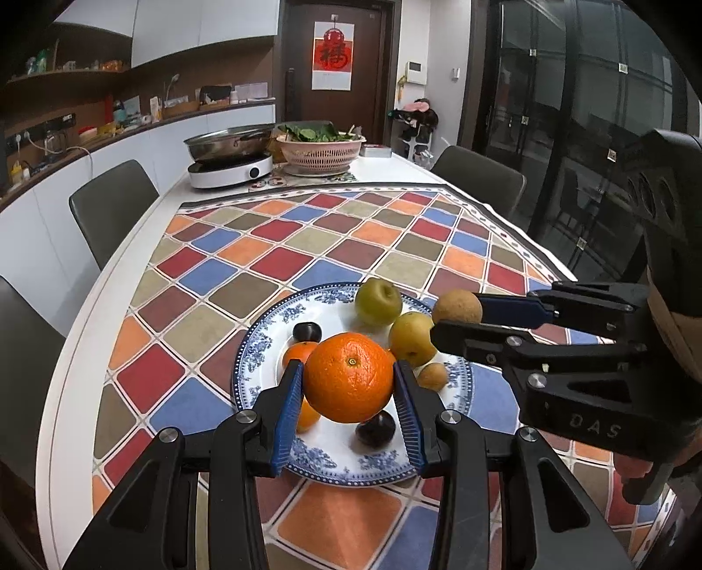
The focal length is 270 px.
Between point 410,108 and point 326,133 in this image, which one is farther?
point 410,108

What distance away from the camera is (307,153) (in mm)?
594

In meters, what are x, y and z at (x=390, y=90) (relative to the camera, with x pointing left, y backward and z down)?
(-0.348, -1.701, -1.697)

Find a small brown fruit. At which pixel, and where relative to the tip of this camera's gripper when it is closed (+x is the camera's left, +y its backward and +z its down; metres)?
(432, 376), offset (-0.071, -0.082, 0.031)

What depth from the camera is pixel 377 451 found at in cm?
17.6

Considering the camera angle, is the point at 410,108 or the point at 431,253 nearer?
the point at 431,253

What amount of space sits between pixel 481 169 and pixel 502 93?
1.23m

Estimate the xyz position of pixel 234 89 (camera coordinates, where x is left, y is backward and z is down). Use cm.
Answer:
(80.8, -136.4, -148.8)

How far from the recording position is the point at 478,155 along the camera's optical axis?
69.8cm

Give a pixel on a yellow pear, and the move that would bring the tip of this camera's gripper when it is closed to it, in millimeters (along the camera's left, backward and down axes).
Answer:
(411, 338), offset (-54, -91, -1)

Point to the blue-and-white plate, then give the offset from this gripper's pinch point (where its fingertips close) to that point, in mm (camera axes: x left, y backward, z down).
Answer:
[263, 347], offset (79, -113, 12)

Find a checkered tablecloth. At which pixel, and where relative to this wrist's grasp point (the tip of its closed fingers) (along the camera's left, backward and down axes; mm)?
(307, 246), offset (60, -267, -113)

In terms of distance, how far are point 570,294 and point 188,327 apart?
0.34m

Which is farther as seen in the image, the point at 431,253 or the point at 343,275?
the point at 431,253

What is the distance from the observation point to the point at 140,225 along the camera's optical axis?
47.1 centimetres

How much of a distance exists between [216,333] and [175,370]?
0.06 meters

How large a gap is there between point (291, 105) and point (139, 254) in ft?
6.61

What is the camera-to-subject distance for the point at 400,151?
195.3cm

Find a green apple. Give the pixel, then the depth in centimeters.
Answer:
[377, 301], 25.1 centimeters

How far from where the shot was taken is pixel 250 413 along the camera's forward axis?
77mm

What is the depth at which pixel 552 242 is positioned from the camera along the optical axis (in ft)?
3.81

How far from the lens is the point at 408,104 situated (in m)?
1.79

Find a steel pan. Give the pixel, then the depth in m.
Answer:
(228, 151), 0.550 m
